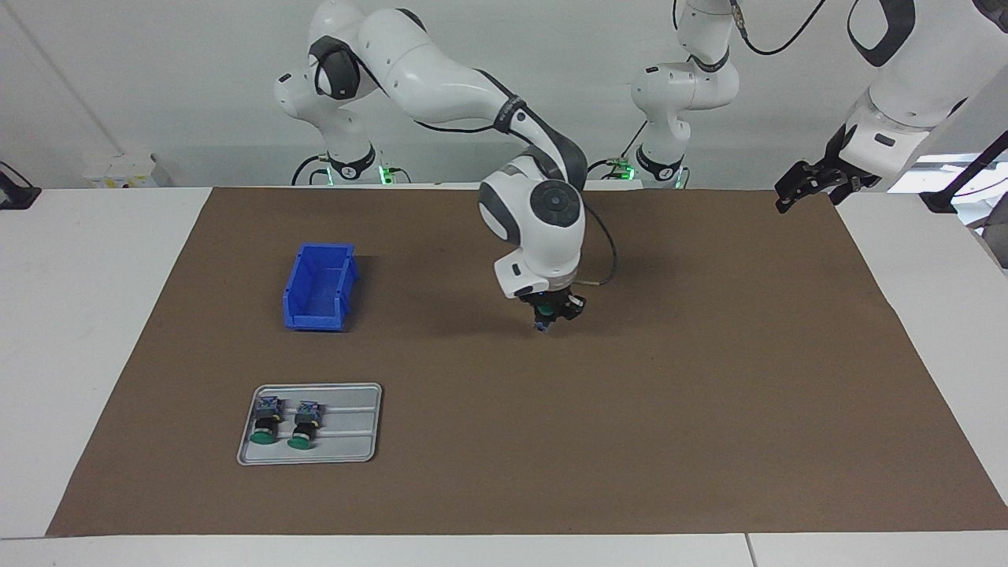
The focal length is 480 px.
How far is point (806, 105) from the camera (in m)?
1.812
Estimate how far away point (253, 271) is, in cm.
107.5
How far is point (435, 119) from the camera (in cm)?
76.1
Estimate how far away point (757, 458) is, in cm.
85.5
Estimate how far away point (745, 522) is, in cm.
79.4
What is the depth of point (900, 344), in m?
1.004
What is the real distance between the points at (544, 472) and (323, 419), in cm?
40.9
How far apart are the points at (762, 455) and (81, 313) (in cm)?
136.0
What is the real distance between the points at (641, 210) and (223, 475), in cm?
103.9
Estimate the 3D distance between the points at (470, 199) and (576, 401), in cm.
57.5
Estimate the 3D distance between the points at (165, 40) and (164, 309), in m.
1.017
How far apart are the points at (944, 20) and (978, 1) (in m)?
0.028
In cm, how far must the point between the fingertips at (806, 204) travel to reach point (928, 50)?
29.2
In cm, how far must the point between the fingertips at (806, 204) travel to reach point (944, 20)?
31.5
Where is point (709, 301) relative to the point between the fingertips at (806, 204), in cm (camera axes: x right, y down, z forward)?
-3.3, 16.3, 28.3
